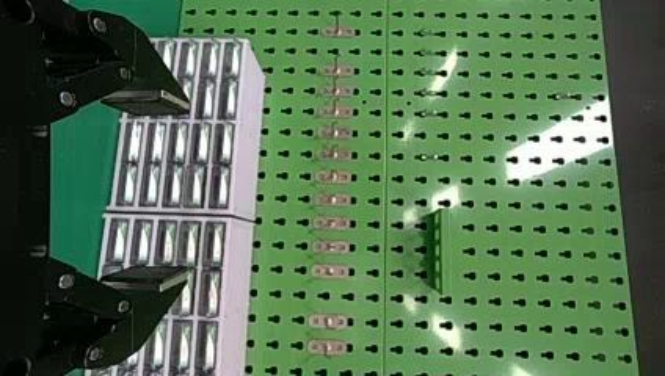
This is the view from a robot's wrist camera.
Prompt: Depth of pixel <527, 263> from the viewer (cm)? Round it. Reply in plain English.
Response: The camera is separated from pixel <527, 263> by 69 cm.

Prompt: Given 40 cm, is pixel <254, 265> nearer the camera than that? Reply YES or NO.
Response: NO.

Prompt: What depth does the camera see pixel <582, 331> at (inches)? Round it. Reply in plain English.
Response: Pixel <582, 331> lies at roughly 26 in from the camera.

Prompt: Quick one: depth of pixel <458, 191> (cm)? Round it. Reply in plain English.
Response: From where the picture was taken, pixel <458, 191> is about 72 cm away.

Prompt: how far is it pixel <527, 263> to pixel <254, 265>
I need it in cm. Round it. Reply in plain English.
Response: The direct distance between pixel <527, 263> and pixel <254, 265> works out to 57 cm.

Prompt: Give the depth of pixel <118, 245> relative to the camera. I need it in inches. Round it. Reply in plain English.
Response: The camera sees pixel <118, 245> at a depth of 22 in.

